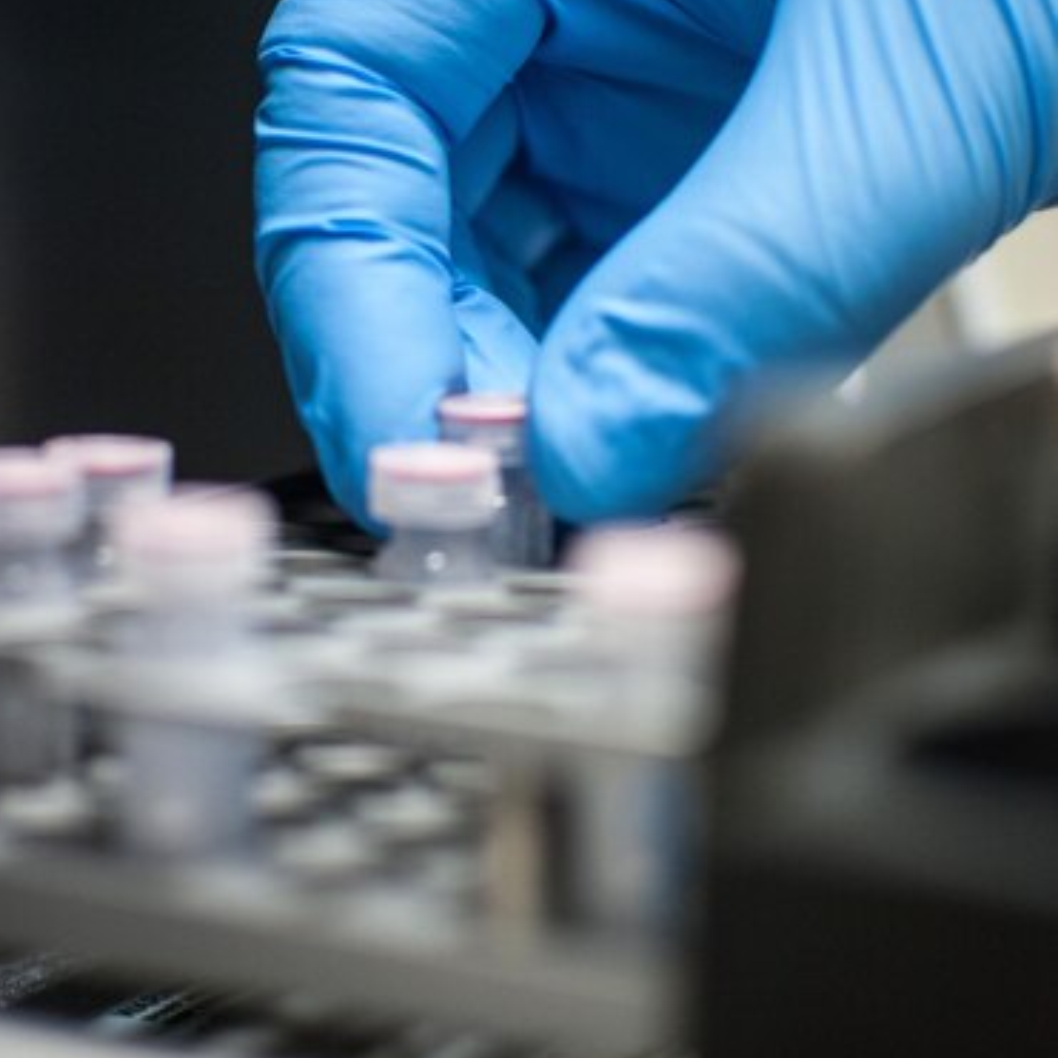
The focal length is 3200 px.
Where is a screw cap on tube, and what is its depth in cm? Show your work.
Location: (195, 543)
Edges: (118, 548), (275, 531)
Size in pixels = sqrt((275 - 118)^2 + (548 - 531)^2) = 158 px
True size ≈ 1.2 cm
Distance = focal length * true size / size in pixels = 3200 * 1.2 / 158 = 24.3 cm
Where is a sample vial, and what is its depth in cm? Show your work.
Location: (645, 700)
Edges: (631, 925), (663, 526)
Size in pixels = sqrt((663 - 631)^2 + (925 - 526)^2) = 400 px
True size ≈ 2.9 cm
Distance = focal length * true size / size in pixels = 3200 * 2.9 / 400 = 23.2 cm
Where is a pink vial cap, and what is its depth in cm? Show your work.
Location: (654, 571)
Edges: (568, 566), (740, 571)
Size in pixels = sqrt((740 - 568)^2 + (571 - 566)^2) = 172 px
True size ≈ 1.3 cm
Distance = focal length * true size / size in pixels = 3200 * 1.3 / 172 = 24.2 cm
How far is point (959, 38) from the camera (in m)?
0.34
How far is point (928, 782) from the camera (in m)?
0.20
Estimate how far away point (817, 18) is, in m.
0.34
